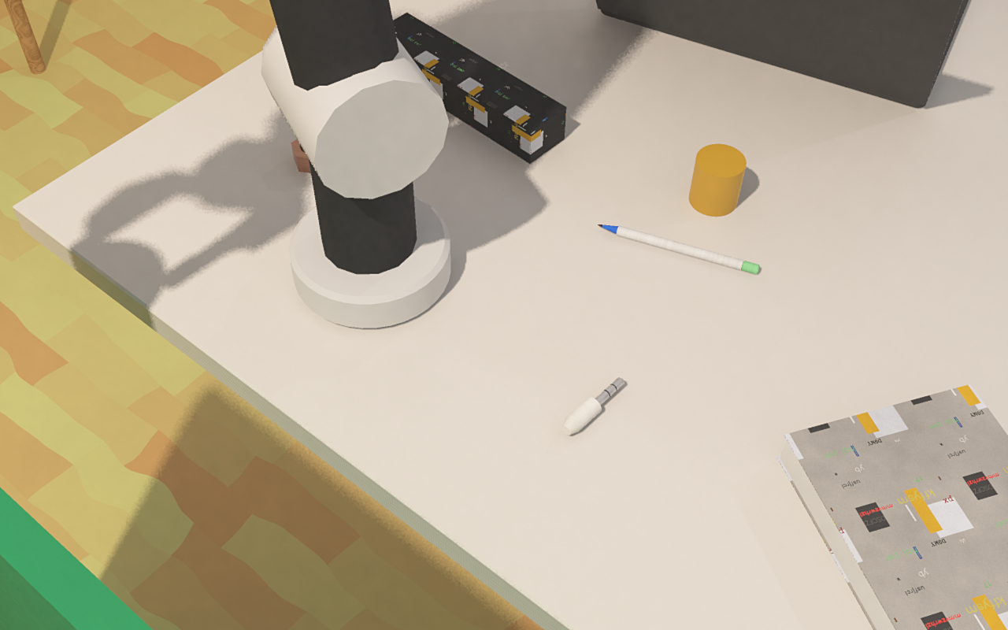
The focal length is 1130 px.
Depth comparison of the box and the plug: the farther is the box.
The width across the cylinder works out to 4 cm.
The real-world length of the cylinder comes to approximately 6 cm.
